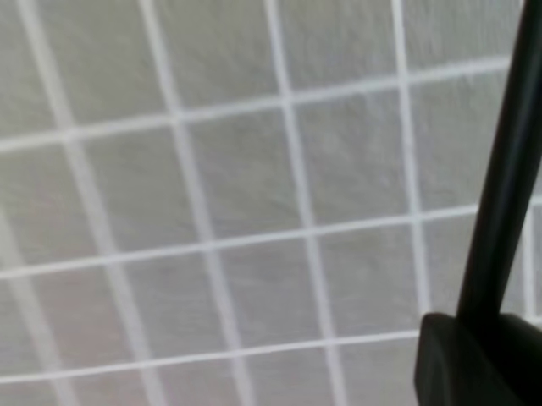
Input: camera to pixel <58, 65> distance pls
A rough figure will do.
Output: Roughly 18 cm.
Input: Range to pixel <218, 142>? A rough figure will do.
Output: 19 cm or so.
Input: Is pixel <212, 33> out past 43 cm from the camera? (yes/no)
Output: no
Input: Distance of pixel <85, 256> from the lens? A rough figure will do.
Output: The depth is 21 cm.
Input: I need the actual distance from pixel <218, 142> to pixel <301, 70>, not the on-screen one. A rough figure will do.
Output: It comes to 4 cm.
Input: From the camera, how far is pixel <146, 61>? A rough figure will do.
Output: Pixel <146, 61> sits about 18 cm away.
